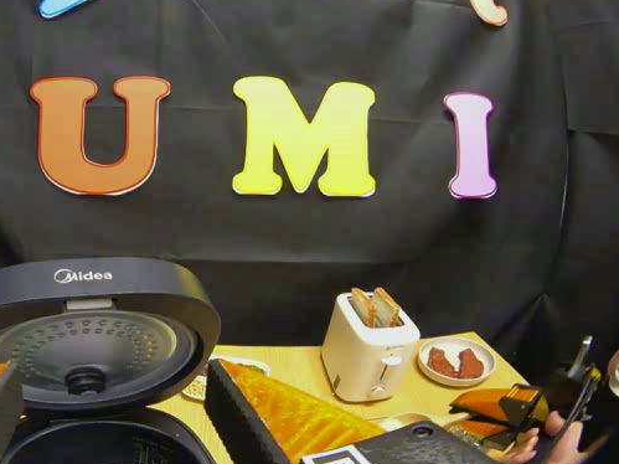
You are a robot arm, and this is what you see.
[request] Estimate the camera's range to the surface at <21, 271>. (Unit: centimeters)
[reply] Looks like 19.8 cm.
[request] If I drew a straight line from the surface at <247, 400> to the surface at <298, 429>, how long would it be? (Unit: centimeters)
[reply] roughly 2.5 cm
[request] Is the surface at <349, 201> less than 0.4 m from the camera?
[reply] Nope
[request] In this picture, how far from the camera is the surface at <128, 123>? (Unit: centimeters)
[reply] Somewhere near 74.3 cm.
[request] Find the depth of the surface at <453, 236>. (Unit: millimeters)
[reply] It's about 962 mm away.
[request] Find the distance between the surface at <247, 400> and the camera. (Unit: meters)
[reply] Looks like 0.121 m.
